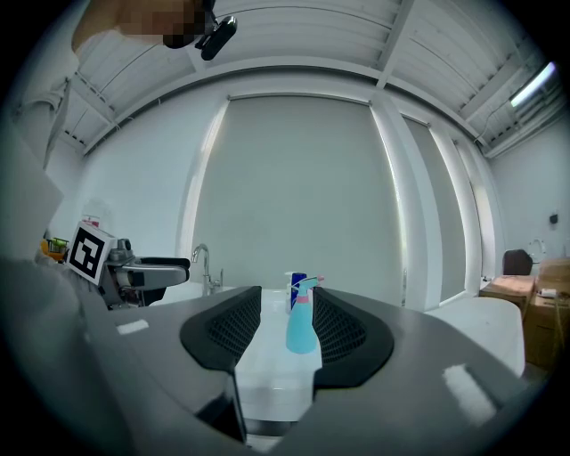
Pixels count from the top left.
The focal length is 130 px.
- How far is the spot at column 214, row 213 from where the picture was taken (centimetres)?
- Approximately 83.8 centimetres.
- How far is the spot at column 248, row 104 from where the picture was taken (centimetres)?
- Approximately 103.9 centimetres.
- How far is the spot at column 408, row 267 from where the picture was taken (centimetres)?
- Approximately 76.1 centimetres.
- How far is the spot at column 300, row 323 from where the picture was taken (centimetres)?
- Approximately 27.2 centimetres.
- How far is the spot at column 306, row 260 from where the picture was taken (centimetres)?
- Approximately 79.1 centimetres.
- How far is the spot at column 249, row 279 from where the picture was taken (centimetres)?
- Approximately 76.6 centimetres.
